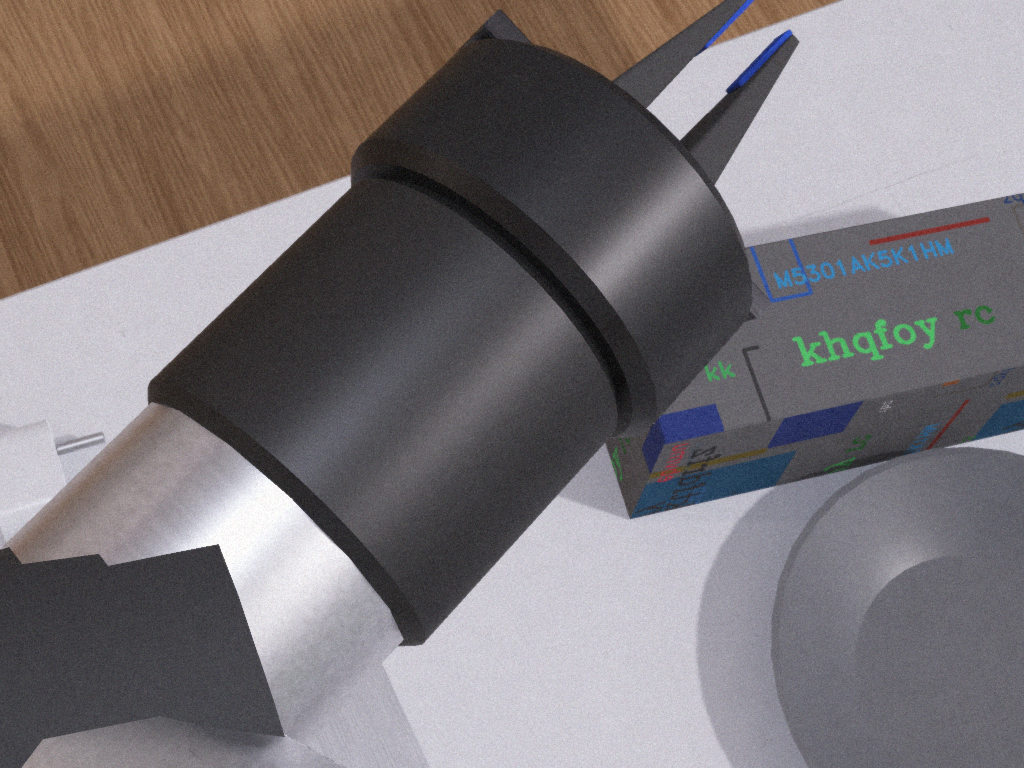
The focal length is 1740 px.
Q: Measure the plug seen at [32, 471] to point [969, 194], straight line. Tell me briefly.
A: approx 40.3 centimetres
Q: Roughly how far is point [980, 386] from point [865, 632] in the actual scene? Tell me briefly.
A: Close to 10.1 centimetres.
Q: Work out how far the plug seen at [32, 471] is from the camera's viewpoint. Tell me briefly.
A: It's 62.1 centimetres away.
